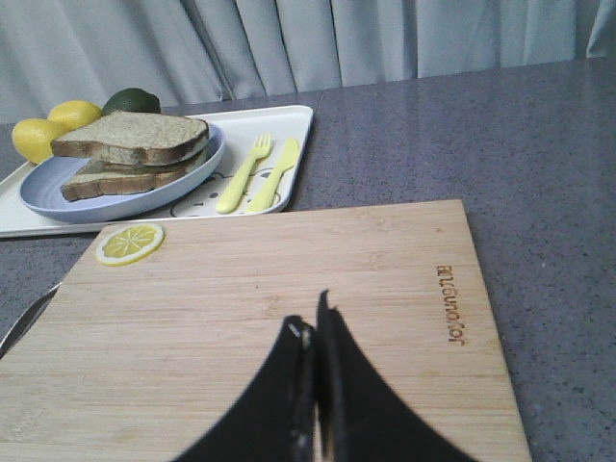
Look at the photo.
As seen in the photo, which lies farther from the camera: the point at 67,89 or the cutting board at 288,269? Tell me briefly.
Answer:
The point at 67,89 is further.
How far from the camera would you say the point at 500,115 is? Tell me briefly.
Answer:
Depth: 55.7cm.
I want to know how far the cutting board at 288,269 is from the point at 278,233. Tell me briefly.
Answer:
Approximately 4.8cm.
